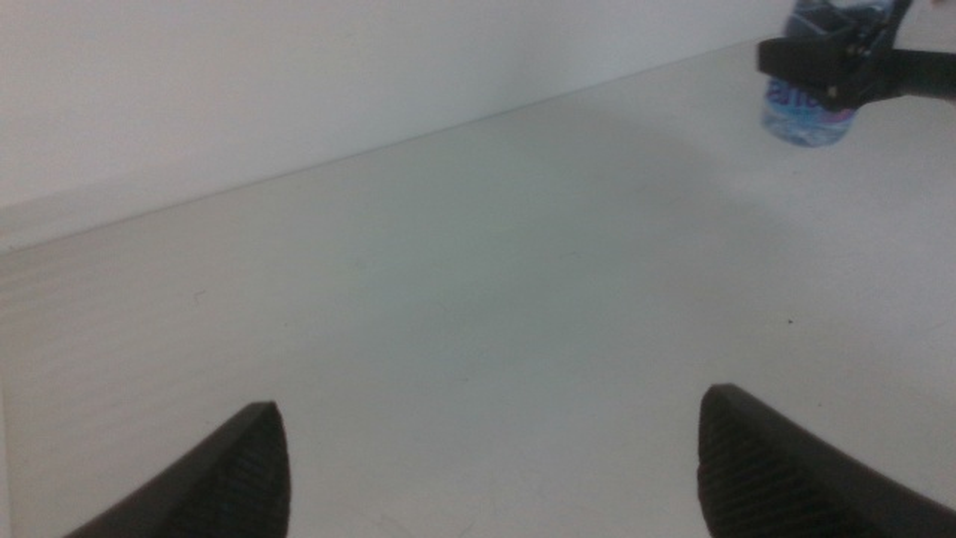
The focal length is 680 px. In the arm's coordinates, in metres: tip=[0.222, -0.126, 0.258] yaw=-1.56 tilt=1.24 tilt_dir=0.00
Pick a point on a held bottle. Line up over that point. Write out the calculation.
Held bottle: at (808, 103)
Spot straight below the gripper: below the picture
Offset right in the picture ≈ 0.231 m
Offset up in the picture ≈ 0.362 m
Picture right, in the arm's axes = (cos(yaw), sin(yaw)) = (cos(-1.56), sin(-1.56)) = (0.011, -1.000)
Picture up, in the arm's axes = (-sin(yaw), cos(yaw)) = (1.000, 0.011)
Move = offset right × picture right + offset up × picture up = 0.231 × (0.011, -1.000) + 0.362 × (1.000, 0.011) = (0.365, -0.227) m
Goal = tip + move = (0.222, -0.126) + (0.365, -0.227) = (0.587, -0.353) m
Distance to move = √(0.365² + (-0.227)²) = 0.430 m
Lined up to begin with (within 0.02 m)? 0.430 ≥ 0.02, so no
